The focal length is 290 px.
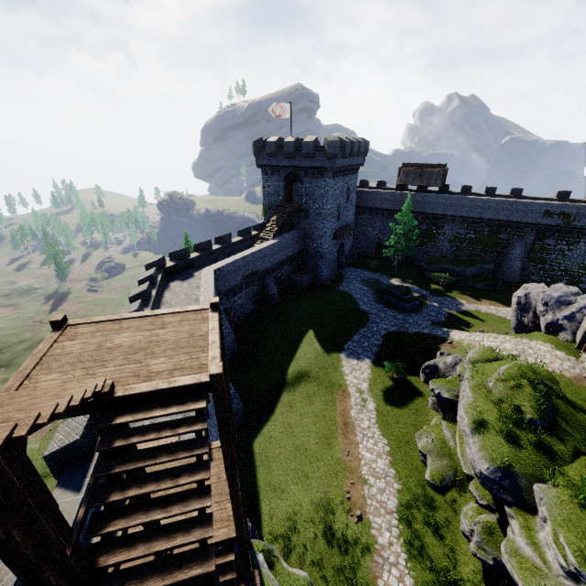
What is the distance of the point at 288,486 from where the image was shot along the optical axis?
17.0 m

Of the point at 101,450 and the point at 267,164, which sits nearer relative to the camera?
the point at 101,450

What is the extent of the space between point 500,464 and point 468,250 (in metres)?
36.6

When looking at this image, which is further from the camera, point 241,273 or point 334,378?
point 241,273

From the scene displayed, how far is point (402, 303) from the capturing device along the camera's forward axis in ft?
105

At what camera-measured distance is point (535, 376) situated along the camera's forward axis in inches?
566

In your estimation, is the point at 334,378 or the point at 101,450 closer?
the point at 101,450

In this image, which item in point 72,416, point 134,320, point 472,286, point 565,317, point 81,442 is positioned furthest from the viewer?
point 472,286

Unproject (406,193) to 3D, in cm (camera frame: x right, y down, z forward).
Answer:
(1655, -1454, 4288)

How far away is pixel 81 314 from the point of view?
75000mm

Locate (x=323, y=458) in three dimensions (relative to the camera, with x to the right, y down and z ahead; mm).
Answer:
(1888, 10171, 18031)

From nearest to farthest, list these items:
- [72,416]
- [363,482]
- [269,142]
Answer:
1. [72,416]
2. [363,482]
3. [269,142]

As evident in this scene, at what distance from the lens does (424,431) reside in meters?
18.0

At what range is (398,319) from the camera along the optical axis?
30.0m

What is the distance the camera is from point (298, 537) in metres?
14.4

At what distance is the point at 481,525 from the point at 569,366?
40.5 ft

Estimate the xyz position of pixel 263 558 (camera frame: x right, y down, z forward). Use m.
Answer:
(-1.22, 10.88, 12.02)

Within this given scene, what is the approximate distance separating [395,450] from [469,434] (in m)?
4.82

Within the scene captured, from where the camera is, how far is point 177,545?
4328mm

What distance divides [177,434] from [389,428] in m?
17.0

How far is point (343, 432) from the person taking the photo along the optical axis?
19.1 metres

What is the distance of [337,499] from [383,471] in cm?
293

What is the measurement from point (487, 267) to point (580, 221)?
34.8 ft
